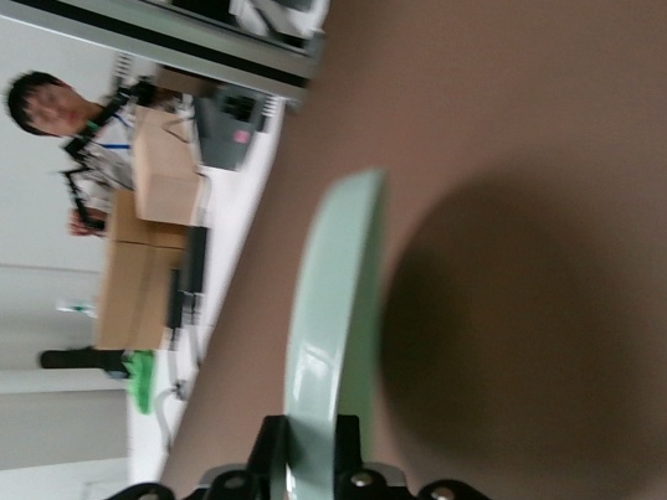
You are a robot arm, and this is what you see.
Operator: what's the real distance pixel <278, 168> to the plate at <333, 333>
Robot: 37.7 centimeters.
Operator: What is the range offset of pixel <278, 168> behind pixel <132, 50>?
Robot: 15.3 centimeters.
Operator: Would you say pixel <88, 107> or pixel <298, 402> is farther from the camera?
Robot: Pixel <88, 107>.
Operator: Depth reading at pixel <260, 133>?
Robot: 60.0 centimeters.
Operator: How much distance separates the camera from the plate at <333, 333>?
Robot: 15.8 centimeters.
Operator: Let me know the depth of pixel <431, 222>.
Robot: 28.1 centimeters.
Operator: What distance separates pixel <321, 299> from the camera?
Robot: 16.8 centimeters.
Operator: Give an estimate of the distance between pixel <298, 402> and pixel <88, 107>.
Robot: 181.3 centimeters.
